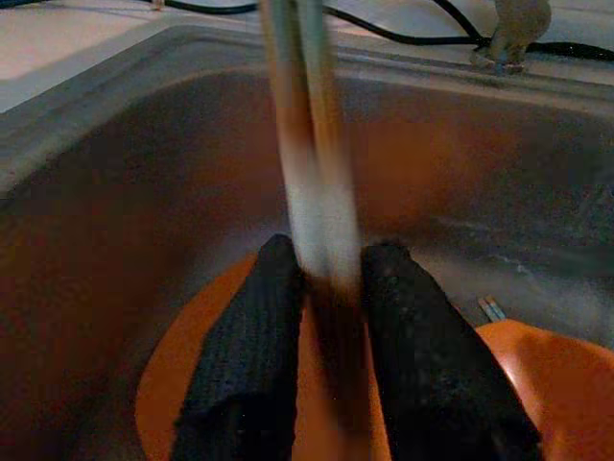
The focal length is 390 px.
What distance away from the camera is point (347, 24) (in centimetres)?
34.6

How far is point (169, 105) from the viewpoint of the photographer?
24.9 centimetres

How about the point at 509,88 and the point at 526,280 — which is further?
the point at 526,280

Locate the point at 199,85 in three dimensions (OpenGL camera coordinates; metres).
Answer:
(-0.074, 0.098, -0.267)

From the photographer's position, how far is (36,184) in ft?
0.548

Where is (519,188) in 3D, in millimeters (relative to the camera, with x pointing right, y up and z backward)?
(184, 34, -331)

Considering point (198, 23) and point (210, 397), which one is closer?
point (210, 397)

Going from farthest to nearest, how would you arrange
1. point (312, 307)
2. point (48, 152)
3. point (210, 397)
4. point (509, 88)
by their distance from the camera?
point (509, 88) → point (48, 152) → point (312, 307) → point (210, 397)

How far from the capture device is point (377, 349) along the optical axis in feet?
0.233

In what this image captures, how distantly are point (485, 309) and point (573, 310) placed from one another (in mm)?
79

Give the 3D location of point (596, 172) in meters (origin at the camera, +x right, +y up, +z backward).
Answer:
(0.233, 0.044, -0.306)

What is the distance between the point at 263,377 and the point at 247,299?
0.017m

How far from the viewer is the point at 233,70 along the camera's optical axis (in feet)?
0.927

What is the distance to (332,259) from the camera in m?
0.085

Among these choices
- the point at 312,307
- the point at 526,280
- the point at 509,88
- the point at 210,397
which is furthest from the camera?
the point at 526,280

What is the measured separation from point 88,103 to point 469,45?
0.999 ft

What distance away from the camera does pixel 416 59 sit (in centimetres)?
31.5

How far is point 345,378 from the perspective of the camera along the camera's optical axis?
0.093 meters

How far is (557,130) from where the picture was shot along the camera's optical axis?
0.971ft

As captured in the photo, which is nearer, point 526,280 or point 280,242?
point 280,242

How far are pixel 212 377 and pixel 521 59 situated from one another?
1.136 feet

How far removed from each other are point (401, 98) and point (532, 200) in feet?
0.488
